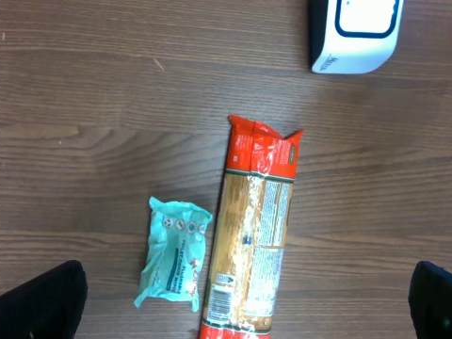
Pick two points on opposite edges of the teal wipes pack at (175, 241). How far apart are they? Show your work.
True size ≈ 10.8 cm
Edge pixels: (167, 298), (181, 202)
Apparent size = √((181 - 167)² + (298 - 202)²) = 97 px
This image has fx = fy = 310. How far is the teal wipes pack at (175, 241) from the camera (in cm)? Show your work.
Depth = focal length · true size / apparent size = 310 · 10.8 / 97 = 34.5 cm
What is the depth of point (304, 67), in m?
0.40
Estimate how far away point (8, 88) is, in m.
0.35
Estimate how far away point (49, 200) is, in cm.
35.2
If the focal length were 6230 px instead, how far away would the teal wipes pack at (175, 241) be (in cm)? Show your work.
Depth = focal length · true size / apparent size = 6230 · 10.8 / 97 = 693.6 cm
